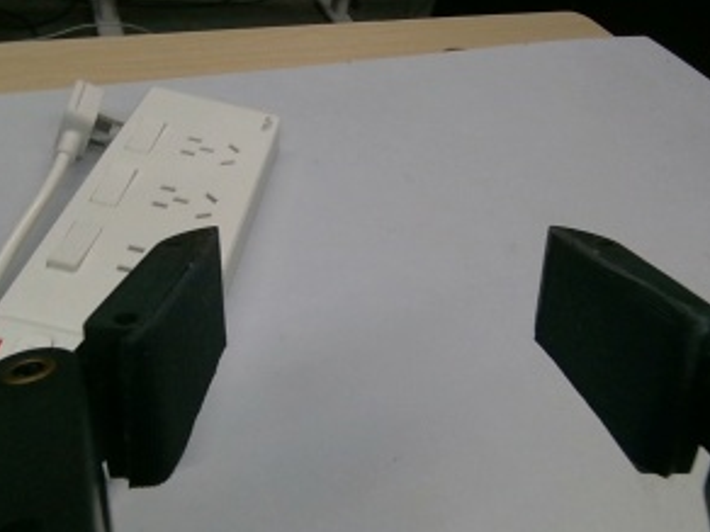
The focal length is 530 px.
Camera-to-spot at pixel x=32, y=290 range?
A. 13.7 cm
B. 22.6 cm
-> B. 22.6 cm
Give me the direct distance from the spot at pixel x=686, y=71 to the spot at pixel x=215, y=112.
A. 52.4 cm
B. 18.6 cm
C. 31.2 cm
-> A. 52.4 cm
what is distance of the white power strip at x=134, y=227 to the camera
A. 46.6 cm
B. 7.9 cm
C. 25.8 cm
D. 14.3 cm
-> C. 25.8 cm
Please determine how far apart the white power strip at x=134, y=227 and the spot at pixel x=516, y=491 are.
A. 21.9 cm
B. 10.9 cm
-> A. 21.9 cm
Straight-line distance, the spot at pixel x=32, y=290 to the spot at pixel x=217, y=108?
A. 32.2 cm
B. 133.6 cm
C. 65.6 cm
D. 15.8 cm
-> D. 15.8 cm
